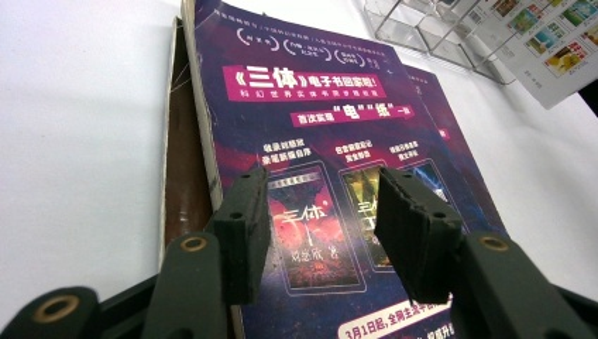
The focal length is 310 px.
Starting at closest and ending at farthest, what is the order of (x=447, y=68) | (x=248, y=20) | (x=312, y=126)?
(x=312, y=126) → (x=248, y=20) → (x=447, y=68)

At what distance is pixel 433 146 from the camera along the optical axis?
231mm

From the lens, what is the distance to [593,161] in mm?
425

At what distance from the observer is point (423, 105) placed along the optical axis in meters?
0.255

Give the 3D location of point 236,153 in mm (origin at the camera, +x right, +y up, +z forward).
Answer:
(-30, 8, 149)

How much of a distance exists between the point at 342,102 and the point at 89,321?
18.3 cm

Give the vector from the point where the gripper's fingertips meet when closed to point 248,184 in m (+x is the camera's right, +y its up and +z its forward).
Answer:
(-0.025, 0.002, -0.022)

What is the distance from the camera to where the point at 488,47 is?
40.7 cm

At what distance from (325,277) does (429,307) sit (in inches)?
2.35

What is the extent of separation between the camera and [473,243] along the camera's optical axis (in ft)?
0.213

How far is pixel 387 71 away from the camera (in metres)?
0.253

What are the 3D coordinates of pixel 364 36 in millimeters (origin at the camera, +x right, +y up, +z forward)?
(69, 136, 311)

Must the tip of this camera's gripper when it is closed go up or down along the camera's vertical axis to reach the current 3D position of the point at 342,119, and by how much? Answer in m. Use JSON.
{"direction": "up", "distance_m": 0.039}

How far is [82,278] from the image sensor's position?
114mm

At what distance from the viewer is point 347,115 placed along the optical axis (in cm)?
20.2

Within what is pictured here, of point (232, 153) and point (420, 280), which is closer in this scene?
point (420, 280)

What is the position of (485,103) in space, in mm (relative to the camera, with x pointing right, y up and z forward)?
(224, 78, 360)

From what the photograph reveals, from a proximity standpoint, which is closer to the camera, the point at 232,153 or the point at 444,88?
the point at 232,153

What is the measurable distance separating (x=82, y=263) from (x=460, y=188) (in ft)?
0.747

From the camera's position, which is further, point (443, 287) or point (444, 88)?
point (444, 88)

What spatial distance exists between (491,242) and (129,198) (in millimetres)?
137

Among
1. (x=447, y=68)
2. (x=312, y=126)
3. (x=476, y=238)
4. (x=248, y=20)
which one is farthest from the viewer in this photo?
(x=447, y=68)

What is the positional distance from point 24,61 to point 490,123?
1.298 ft

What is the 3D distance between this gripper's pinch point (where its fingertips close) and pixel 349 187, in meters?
0.062

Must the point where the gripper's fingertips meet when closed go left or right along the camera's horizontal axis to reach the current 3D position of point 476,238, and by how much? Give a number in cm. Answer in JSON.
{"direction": "right", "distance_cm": 2.9}

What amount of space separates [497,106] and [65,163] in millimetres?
427

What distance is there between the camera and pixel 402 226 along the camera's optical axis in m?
0.083
